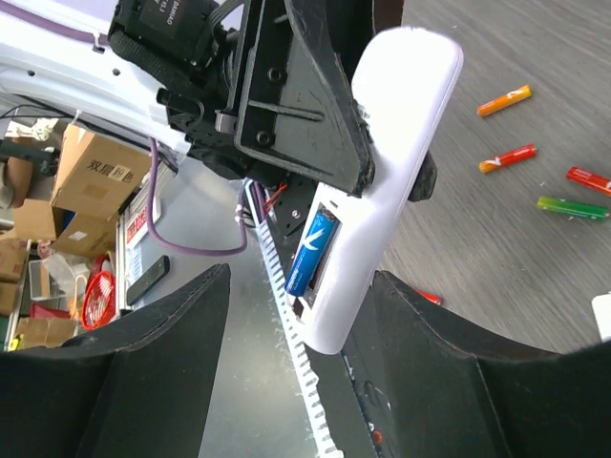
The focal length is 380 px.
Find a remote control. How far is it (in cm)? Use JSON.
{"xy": [151, 277], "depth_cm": 69.9}
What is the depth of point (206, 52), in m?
0.240
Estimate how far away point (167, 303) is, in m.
0.100
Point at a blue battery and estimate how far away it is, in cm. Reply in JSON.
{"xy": [319, 234], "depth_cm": 16.4}
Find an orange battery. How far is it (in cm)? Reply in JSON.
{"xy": [516, 95], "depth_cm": 31.2}
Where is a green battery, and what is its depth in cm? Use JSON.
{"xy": [576, 209], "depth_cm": 26.2}
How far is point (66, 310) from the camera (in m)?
2.863
